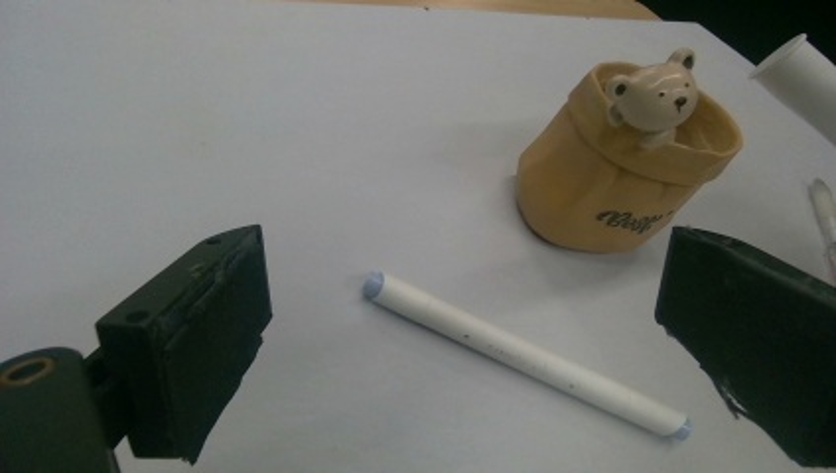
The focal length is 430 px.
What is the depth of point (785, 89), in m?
0.210
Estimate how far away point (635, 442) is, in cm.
17.4
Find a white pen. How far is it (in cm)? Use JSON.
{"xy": [523, 353], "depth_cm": 17.7}
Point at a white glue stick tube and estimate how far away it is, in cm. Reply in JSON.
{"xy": [803, 81], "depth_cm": 20.5}
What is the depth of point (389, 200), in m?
0.223
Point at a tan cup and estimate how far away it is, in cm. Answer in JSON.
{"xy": [620, 172], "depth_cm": 18.8}
